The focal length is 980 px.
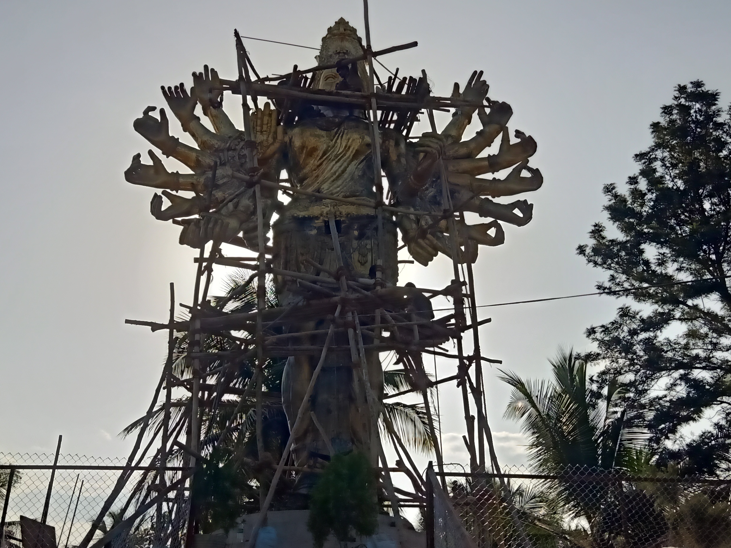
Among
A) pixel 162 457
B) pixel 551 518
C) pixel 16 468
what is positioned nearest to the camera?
pixel 16 468

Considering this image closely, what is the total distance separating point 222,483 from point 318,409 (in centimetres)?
204

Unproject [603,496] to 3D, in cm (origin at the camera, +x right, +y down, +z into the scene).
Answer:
(233, 218, 965)

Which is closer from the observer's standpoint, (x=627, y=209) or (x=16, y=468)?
(x=16, y=468)

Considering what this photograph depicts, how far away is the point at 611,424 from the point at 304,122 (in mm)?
8280

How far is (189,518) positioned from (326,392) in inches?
83.8

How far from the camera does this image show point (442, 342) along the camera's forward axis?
30.4 feet

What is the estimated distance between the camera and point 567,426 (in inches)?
639

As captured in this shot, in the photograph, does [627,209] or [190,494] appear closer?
[190,494]

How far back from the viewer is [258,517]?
7.64 meters

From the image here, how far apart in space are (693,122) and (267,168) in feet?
29.8

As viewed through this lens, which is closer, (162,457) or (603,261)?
(162,457)

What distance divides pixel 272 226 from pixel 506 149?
2573 mm

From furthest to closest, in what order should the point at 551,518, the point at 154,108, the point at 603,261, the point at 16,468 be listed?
1. the point at 603,261
2. the point at 551,518
3. the point at 154,108
4. the point at 16,468

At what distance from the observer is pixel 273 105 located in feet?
33.8

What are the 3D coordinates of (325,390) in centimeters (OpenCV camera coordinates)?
(-37, 107, 907)

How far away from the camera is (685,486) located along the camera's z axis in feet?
24.4

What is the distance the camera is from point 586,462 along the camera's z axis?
15745mm

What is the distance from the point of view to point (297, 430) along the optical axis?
8213 millimetres

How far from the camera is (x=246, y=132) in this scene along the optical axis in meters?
9.85

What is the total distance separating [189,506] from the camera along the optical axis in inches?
286

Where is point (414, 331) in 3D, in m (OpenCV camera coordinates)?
(0.46, 0.54, 9.18)

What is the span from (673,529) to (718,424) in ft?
19.8
